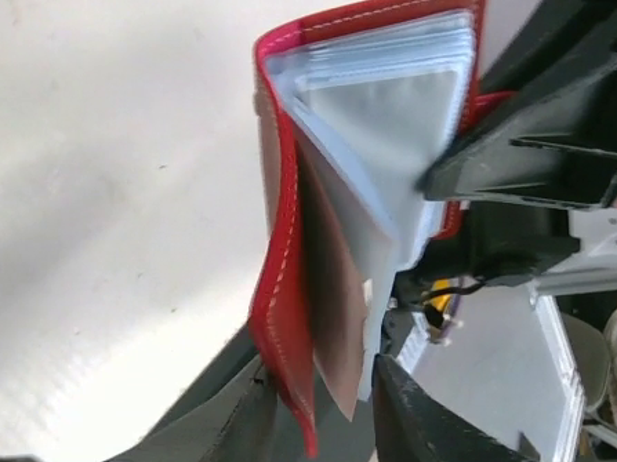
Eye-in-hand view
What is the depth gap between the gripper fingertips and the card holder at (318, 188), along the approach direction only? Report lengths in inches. 1.1 in
